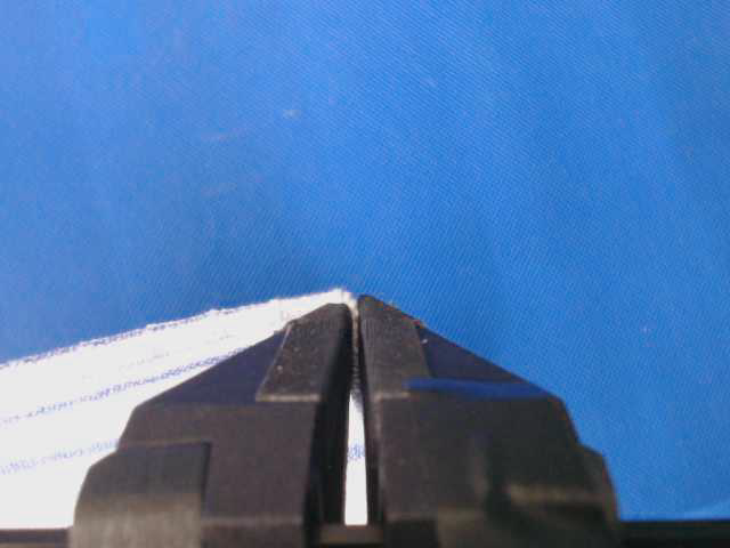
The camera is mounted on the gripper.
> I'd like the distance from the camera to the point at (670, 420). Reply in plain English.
Its depth is about 9.7 inches.
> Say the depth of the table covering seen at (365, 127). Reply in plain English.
Around 9.6 inches.
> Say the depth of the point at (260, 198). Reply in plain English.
The point at (260, 198) sits about 9.3 inches away.
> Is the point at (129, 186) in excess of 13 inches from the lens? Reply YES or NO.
NO.
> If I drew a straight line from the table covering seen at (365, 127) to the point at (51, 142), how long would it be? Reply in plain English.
The distance is about 3.9 inches.
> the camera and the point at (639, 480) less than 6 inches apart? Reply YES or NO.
NO.
